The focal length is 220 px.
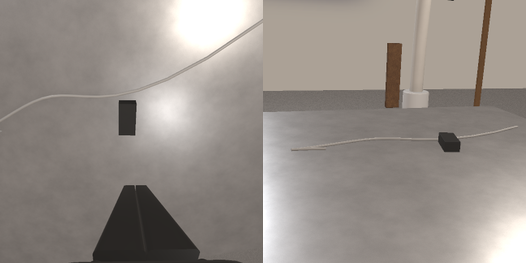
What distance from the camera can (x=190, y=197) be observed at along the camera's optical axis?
51.4 centimetres

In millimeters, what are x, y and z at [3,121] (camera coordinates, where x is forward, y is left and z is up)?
(406, 246, 19)

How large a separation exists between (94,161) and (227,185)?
30.5cm

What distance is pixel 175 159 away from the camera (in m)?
0.46

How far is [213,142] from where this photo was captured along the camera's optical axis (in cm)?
45.0

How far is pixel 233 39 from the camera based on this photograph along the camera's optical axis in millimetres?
359

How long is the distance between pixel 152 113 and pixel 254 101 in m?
0.19

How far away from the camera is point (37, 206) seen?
0.51 meters

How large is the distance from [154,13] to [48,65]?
0.19 meters

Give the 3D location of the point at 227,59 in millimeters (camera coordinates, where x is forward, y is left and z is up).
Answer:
(377, -163, 123)

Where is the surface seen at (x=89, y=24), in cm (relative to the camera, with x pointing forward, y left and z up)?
(34.1, 6.7, 17.0)

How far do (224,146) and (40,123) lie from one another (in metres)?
0.38

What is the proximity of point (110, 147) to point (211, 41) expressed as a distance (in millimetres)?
264

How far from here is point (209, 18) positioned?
0.35 m

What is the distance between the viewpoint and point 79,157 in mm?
450

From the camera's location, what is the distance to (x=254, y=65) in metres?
0.38

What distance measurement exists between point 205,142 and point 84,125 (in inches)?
9.78

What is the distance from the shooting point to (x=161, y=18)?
344 mm
